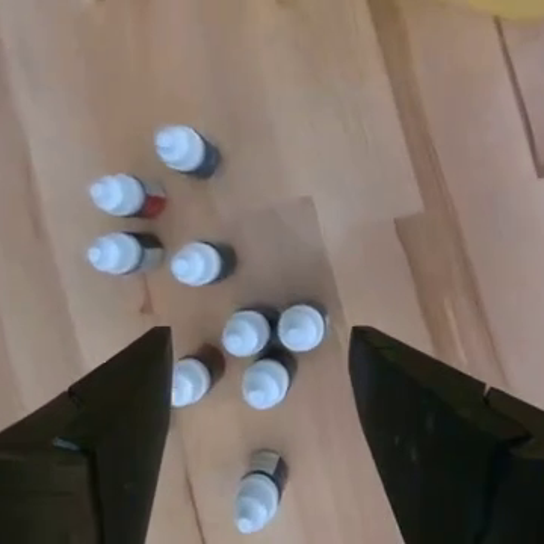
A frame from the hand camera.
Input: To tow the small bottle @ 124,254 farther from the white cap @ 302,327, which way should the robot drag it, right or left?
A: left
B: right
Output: A
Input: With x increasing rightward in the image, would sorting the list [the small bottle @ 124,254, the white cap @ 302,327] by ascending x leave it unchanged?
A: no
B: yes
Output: B
